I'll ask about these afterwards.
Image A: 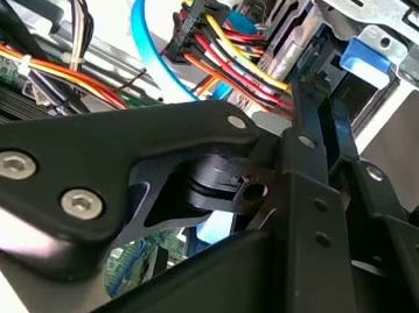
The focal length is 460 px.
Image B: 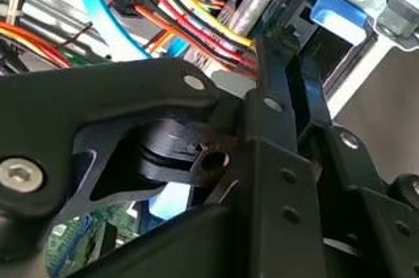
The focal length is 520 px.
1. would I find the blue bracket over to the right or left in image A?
Right
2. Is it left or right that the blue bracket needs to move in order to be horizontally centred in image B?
Left
